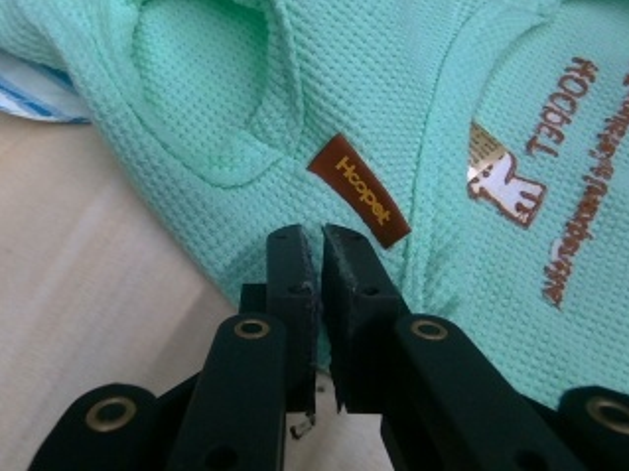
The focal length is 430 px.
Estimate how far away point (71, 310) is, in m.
0.107
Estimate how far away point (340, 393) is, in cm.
8.0
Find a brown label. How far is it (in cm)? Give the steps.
Pixel: (359, 192)
Edges: (322, 148), (404, 235)
Apparent size = √((404 - 322)² + (235 - 148)²) = 120 px
Physical size ≈ 2.7 cm
Distance = focal length × physical size / apparent size = 430 × 2.7 / 120 = 9.7 cm
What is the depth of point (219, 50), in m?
0.112
